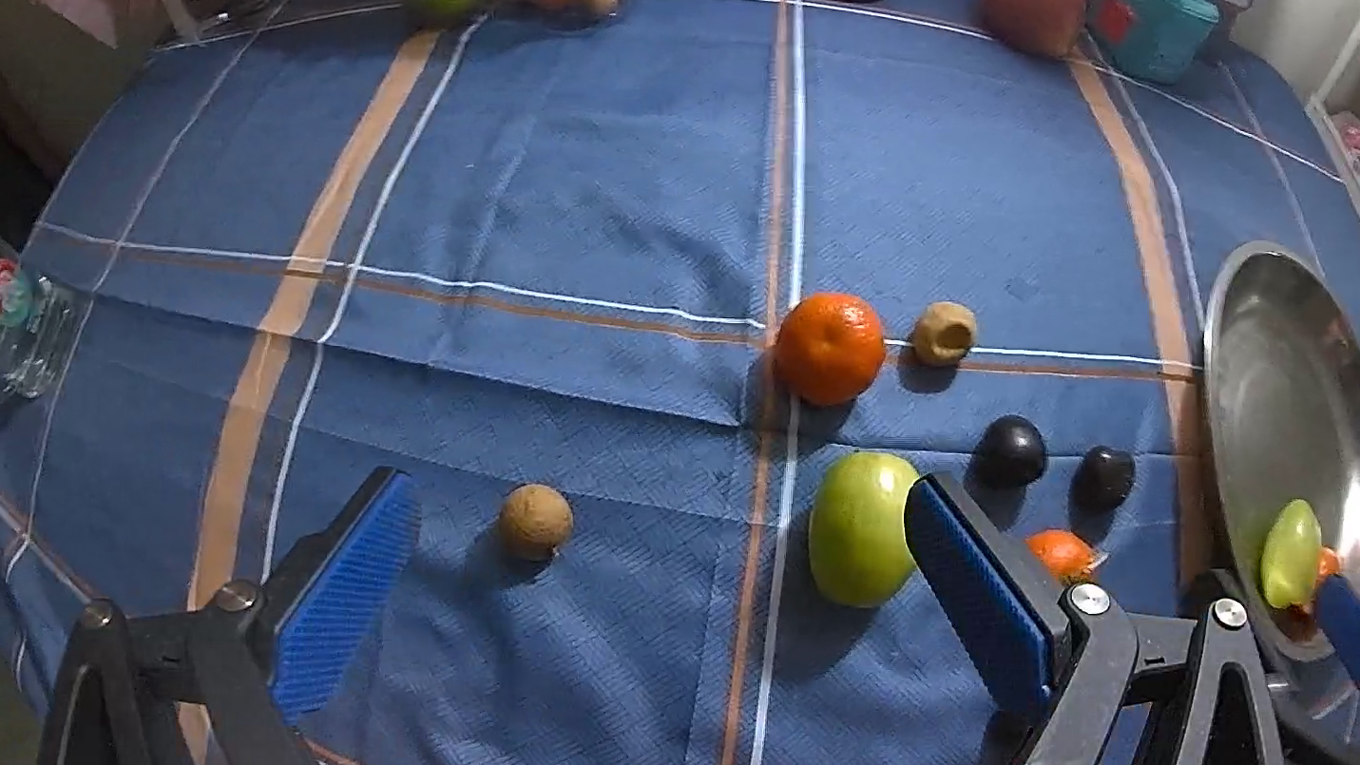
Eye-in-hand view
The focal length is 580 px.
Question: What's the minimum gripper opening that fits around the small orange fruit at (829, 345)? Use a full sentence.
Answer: The real-world width of the small orange fruit at (829, 345) is close to 3.7 centimeters.

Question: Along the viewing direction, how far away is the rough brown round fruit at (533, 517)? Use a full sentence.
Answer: Seen from the camera, the rough brown round fruit at (533, 517) lies at a depth of 17.0 centimeters.

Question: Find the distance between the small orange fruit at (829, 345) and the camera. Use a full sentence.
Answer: The depth of the small orange fruit at (829, 345) is 18.7 centimeters.

